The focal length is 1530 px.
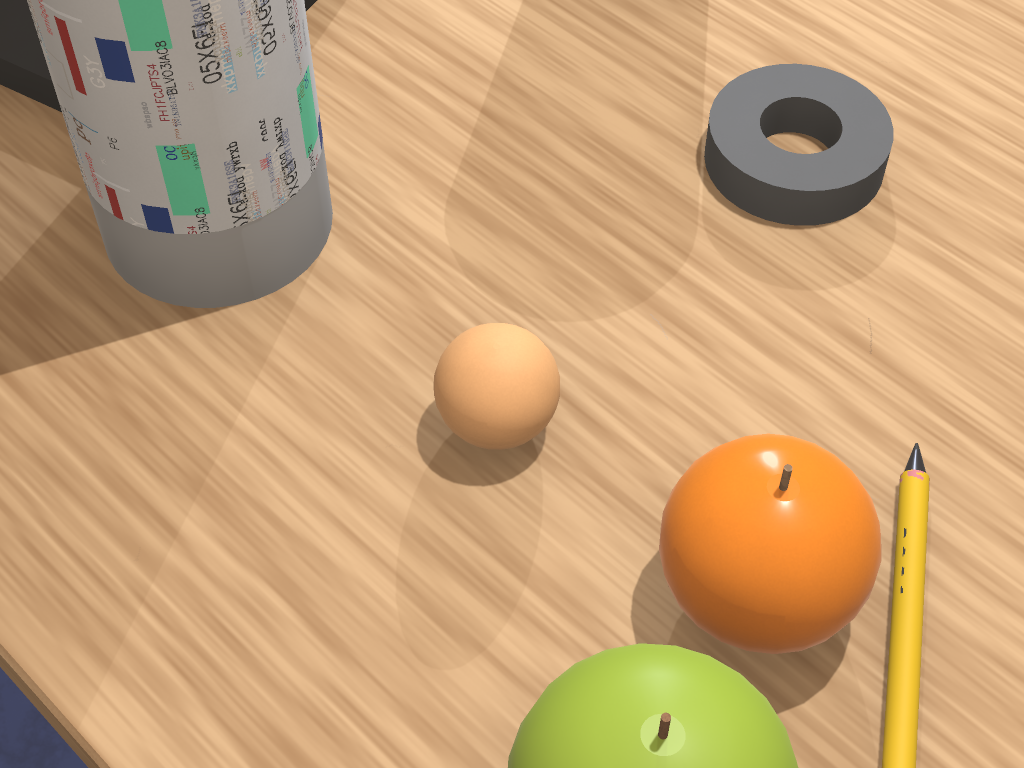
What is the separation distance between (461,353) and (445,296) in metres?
0.071

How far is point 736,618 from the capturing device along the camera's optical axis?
17.50 inches

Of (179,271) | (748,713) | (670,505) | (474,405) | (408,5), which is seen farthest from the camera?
(408,5)

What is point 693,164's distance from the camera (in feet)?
2.001

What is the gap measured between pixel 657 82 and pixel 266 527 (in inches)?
10.24

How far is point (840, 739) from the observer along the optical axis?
0.462 metres

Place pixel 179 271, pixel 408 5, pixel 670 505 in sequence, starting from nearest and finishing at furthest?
pixel 670 505 → pixel 179 271 → pixel 408 5

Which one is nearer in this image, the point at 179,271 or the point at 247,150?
the point at 247,150

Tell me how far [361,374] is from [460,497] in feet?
0.209

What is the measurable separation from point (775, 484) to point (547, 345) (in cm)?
13.4

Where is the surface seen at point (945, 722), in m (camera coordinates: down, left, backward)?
(0.103, -0.132, -0.465)

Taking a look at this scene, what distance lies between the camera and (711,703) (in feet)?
1.286

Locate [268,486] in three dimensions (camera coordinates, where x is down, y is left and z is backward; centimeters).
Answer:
(3.5, 8.2, -51.7)

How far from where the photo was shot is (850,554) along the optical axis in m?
0.441

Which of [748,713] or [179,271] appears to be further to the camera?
[179,271]

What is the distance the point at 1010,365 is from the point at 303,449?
25.3 cm

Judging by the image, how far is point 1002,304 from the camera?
56.6 centimetres

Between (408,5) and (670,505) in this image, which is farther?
(408,5)

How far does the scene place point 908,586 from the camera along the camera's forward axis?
0.483 meters

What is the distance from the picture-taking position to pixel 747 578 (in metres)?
0.437

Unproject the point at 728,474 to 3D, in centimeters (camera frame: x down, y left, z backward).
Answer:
(2.7, -6.4, -45.0)

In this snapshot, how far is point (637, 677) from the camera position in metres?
0.397

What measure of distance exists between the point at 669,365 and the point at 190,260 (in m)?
0.175
